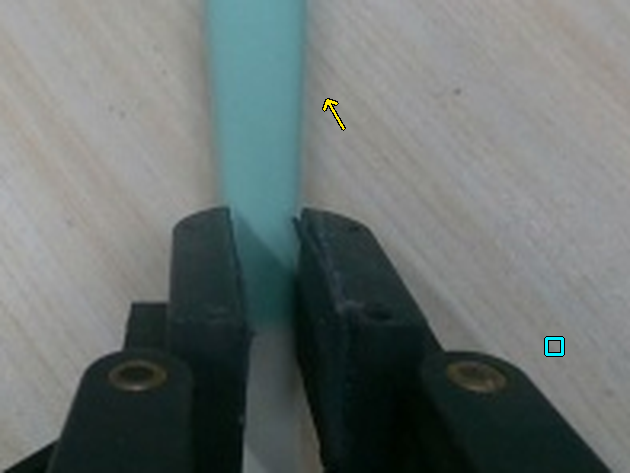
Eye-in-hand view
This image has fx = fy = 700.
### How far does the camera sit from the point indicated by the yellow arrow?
0.123 m

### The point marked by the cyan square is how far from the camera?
0.120 m

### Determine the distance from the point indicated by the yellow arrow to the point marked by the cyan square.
0.055 m

